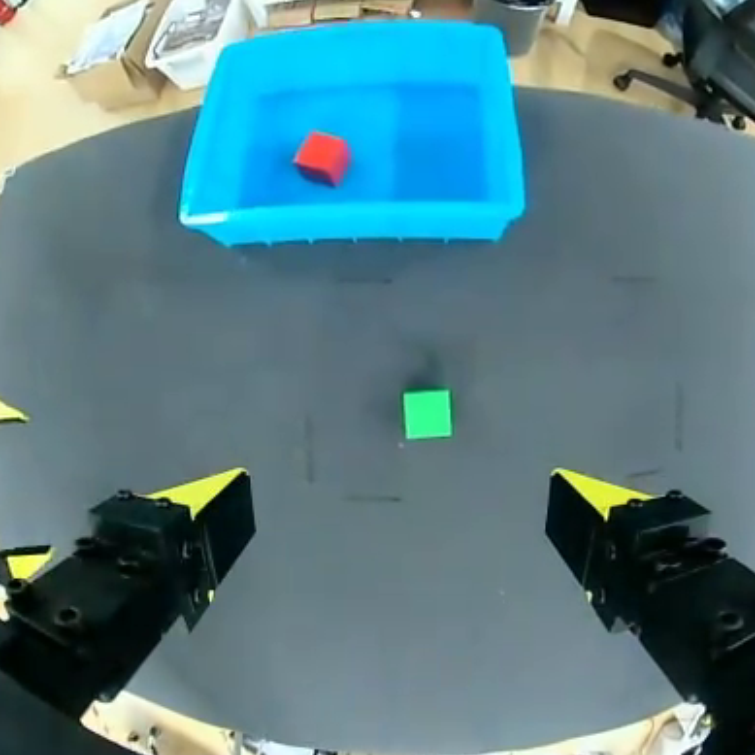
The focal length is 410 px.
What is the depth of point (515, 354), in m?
0.289
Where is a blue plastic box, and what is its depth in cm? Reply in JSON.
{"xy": [416, 94], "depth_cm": 30.8}
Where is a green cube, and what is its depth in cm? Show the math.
Position in the image: (426, 408)
Opposite edges: (405, 416), (452, 413)
Size in the image = √((452 - 405)² + (416 - 413)²) = 47 px
Actual size ≈ 3.0 cm
Depth = focal length · actual size / size in the image = 410 · 3.0 / 47 = 26.2 cm
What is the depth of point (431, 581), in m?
0.273
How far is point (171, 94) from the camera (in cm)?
107.3
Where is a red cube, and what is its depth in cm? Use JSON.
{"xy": [321, 160], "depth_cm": 27.3}
